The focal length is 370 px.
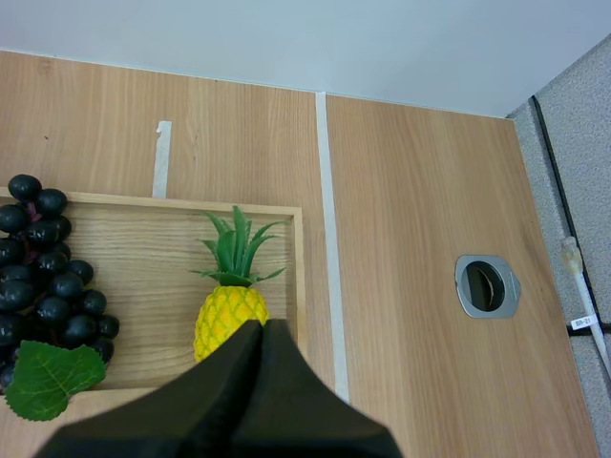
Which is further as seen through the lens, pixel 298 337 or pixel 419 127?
pixel 419 127

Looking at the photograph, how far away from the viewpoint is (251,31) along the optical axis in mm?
342

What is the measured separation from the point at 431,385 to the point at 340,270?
0.462 ft

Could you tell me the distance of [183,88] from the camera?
0.386m

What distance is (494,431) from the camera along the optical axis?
1.167 feet

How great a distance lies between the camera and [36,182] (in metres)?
0.282

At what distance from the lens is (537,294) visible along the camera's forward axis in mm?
419

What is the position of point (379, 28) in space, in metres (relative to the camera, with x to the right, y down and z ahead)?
(0.067, -0.193, 0.345)

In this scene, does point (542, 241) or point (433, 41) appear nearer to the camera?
point (433, 41)

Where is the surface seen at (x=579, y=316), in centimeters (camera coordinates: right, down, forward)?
(28.6, 8.8, 38.5)

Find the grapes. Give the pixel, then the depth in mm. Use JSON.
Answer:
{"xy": [43, 287], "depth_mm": 256}

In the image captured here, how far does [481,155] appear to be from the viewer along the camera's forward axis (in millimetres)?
463

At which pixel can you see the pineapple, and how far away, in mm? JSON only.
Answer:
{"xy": [232, 320], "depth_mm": 263}

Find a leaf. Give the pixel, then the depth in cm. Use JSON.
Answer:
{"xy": [47, 380], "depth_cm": 23.8}

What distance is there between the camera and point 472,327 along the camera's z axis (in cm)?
38.5

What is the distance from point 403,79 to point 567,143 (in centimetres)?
20.4

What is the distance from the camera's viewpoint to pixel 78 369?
249mm

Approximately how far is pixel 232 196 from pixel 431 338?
0.798 feet

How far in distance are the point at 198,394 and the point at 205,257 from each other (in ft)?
0.902

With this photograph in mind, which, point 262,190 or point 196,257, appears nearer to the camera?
point 196,257
